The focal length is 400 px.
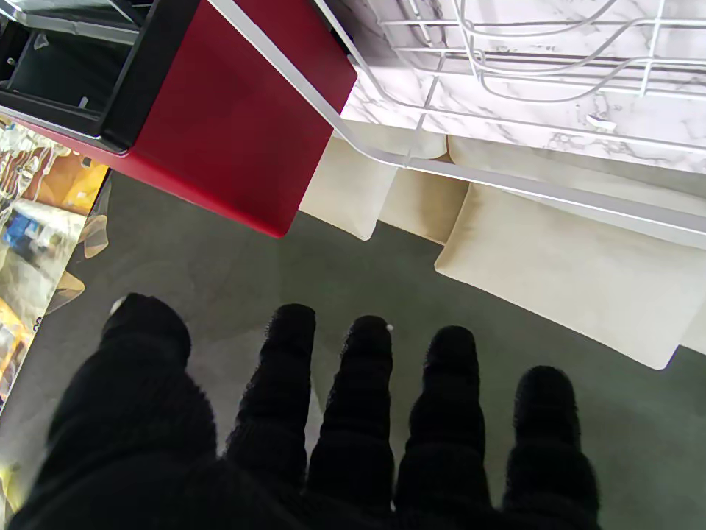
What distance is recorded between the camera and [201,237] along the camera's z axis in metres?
0.803

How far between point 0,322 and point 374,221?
1.710 m

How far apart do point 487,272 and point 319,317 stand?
0.890ft

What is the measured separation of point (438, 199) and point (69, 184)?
61.13 inches

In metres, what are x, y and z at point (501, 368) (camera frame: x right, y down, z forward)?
(0.201, 0.140, 0.546)

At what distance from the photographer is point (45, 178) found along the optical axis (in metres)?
1.667

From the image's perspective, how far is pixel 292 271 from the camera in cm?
70.4

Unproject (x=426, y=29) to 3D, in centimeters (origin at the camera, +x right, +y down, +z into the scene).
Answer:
(5.7, -18.2, 32.1)

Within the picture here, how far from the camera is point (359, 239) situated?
67.4 cm

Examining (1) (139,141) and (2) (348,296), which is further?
(2) (348,296)

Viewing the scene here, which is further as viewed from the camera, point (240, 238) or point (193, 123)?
point (240, 238)

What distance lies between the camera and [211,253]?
785mm

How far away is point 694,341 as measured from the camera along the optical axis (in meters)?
0.457

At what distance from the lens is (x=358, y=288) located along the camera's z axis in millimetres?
651

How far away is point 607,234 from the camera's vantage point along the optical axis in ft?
1.678

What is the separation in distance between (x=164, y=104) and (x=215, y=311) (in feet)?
1.778

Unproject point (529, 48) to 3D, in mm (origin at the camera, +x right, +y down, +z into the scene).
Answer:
(125, -153, 295)

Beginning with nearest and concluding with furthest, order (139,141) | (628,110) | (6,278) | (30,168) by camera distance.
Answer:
(139,141), (628,110), (6,278), (30,168)

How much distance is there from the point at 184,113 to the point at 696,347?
22.24 inches

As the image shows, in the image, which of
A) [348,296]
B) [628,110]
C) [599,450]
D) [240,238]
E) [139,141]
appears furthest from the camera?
[240,238]

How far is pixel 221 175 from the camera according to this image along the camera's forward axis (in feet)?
1.009

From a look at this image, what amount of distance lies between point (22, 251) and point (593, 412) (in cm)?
199.4

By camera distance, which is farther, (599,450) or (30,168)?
(30,168)
